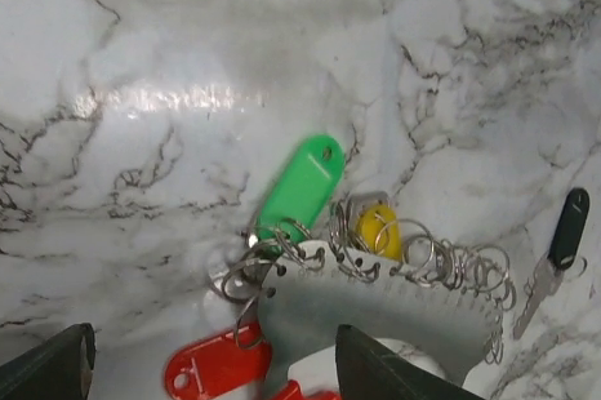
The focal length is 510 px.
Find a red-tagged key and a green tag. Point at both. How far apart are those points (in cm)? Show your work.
Red-tagged key: at (212, 367), depth ≈ 18.4 cm
Green tag: at (303, 189), depth ≈ 18.7 cm
Gap across the image ≈ 7.3 cm
Depth gap = 18.7 − 18.4 = 0.3 cm
Straight-line distance = √(gap across the image² + depth gap²) = √(7.3² + 0.3²) = 7.3 cm
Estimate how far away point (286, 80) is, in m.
0.181
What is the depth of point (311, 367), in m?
0.210
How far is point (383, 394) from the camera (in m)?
0.104
